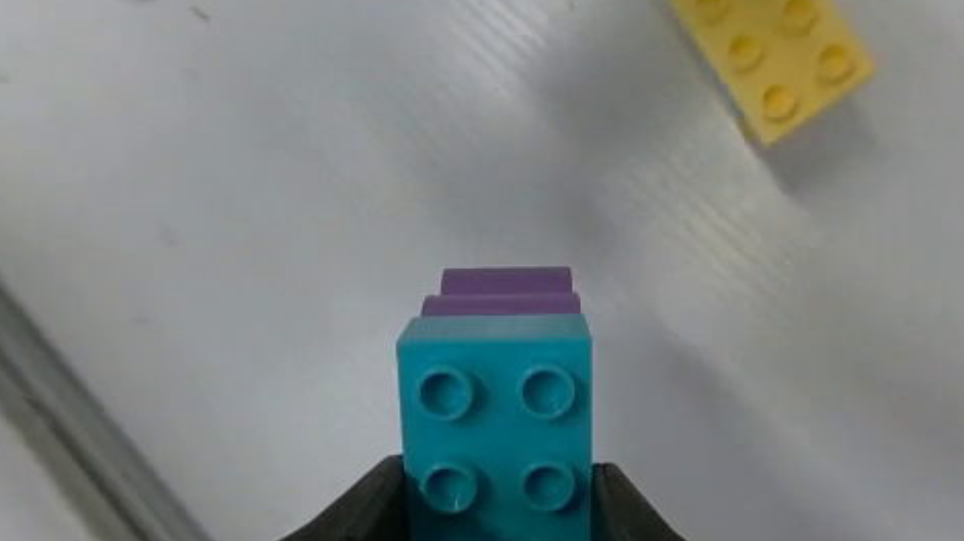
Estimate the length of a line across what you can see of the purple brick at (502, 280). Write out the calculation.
True size ~ 3.0 cm
Endpoints: (442, 280), (571, 280)
Size in pixels = 571 - 442 = 129 px
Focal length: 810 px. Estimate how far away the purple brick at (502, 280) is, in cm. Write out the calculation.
Depth = focal length * true size / size in pixels = 810 * 3.0 / 129 = 18.8 cm
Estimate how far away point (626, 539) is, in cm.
10.2
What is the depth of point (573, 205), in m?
0.291
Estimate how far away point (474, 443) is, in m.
0.142
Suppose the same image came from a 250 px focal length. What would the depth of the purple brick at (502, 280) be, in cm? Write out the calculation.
Depth = focal length * true size / size in pixels = 250 * 3.0 / 129 = 5.8 cm
